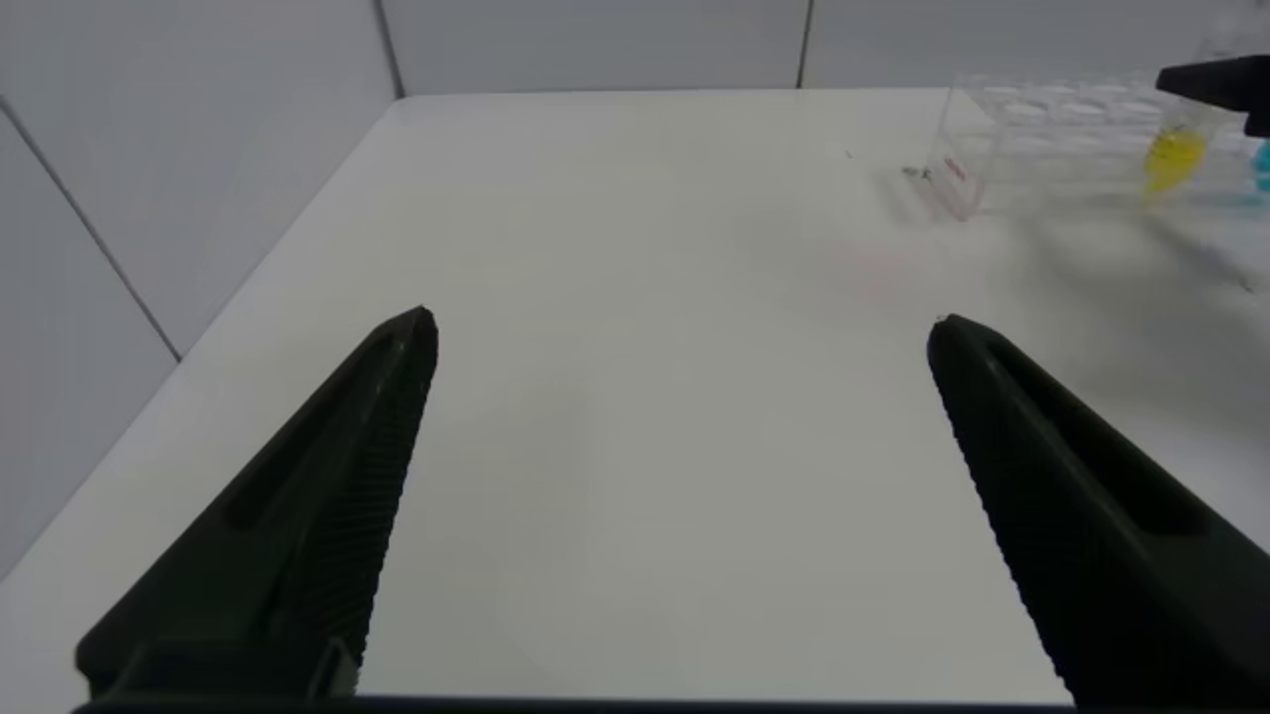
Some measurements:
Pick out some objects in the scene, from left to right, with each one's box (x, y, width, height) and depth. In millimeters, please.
1. small dark object: [77, 307, 360, 397]; 65 mm
2. small dark object: [929, 315, 341, 393]; 68 mm
3. yellow plastic object: [1143, 127, 63, 67]; 416 mm

